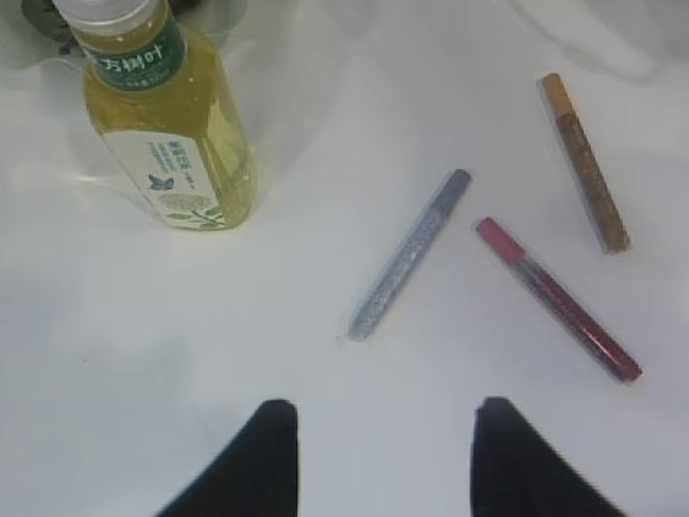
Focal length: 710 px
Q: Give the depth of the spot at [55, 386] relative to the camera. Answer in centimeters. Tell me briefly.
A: Seen from the camera, the spot at [55, 386] lies at a depth of 42.7 cm.
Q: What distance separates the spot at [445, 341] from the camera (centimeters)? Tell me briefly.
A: In camera coordinates, the spot at [445, 341] has a depth of 42.8 cm.
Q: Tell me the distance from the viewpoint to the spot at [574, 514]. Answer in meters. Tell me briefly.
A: The spot at [574, 514] sits 0.081 m from the camera.
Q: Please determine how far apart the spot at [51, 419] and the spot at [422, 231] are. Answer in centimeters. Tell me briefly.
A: The distance of the spot at [51, 419] from the spot at [422, 231] is about 24.5 cm.
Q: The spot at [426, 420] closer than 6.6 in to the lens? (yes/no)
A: No.
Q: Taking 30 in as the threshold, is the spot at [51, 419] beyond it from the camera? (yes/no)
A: No.
